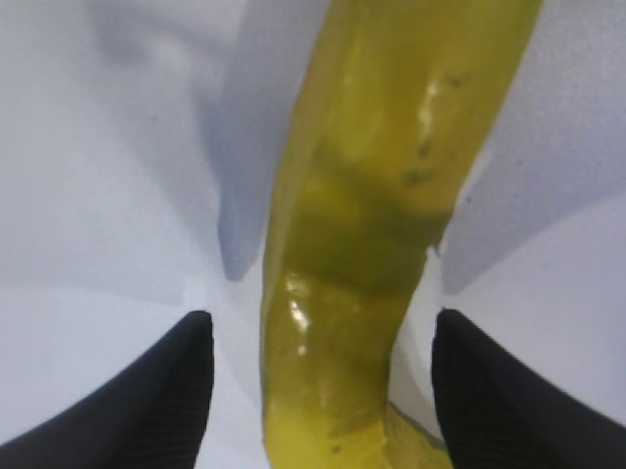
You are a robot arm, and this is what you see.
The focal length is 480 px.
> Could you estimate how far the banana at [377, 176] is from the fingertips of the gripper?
Roughly 2.4 in.
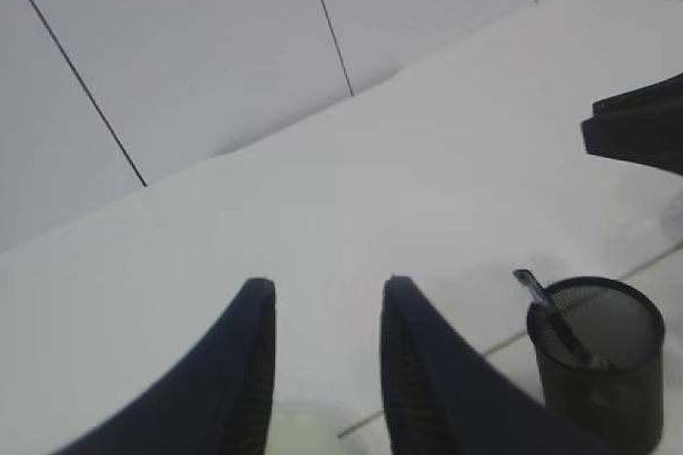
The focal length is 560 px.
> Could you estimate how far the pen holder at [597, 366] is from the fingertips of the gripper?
Roughly 13.6 in.
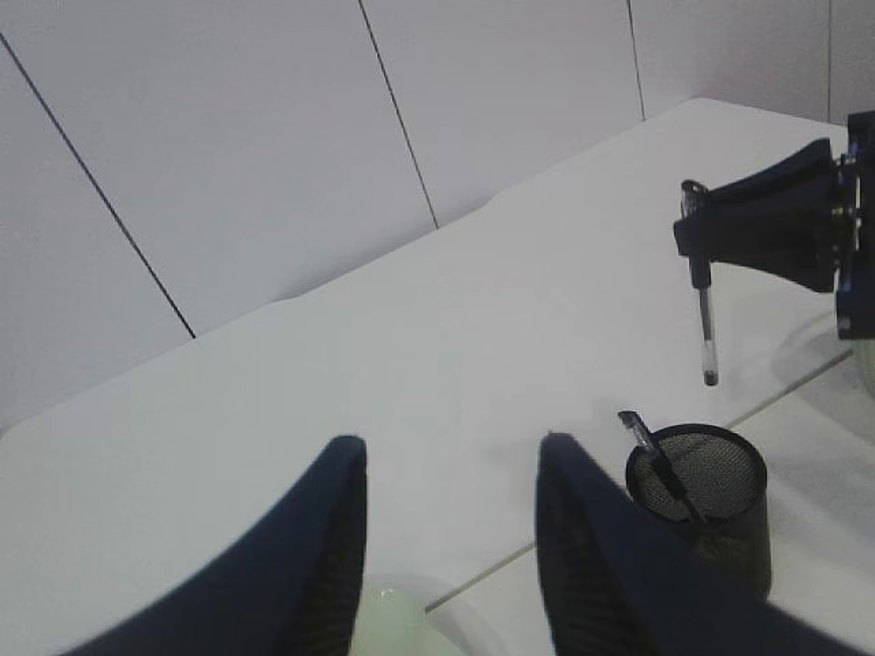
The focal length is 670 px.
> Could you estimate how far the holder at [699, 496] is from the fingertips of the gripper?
Roughly 15.1 in.
